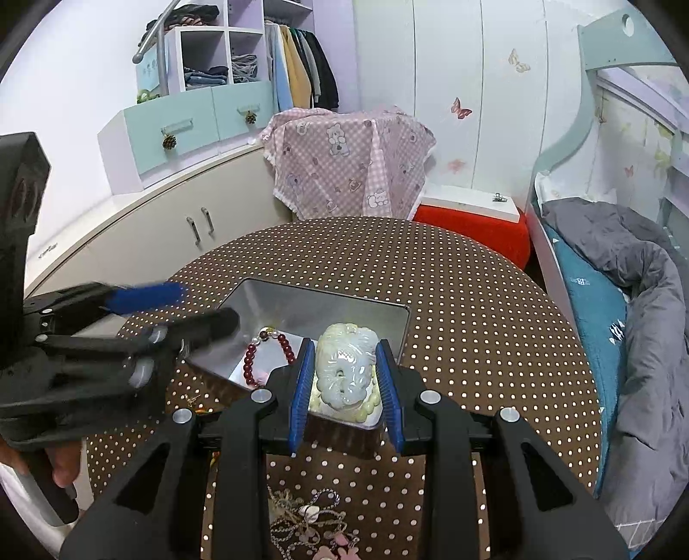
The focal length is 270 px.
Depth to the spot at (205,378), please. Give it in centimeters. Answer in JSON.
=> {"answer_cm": 16.3}
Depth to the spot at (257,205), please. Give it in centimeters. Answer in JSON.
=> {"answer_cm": 103.1}
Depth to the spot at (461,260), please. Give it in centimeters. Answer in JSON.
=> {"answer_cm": 32.8}
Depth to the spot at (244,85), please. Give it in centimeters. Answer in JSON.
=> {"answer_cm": 83.8}
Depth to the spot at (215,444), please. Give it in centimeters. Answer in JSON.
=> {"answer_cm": 5.7}
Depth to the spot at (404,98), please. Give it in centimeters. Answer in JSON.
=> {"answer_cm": 126.3}
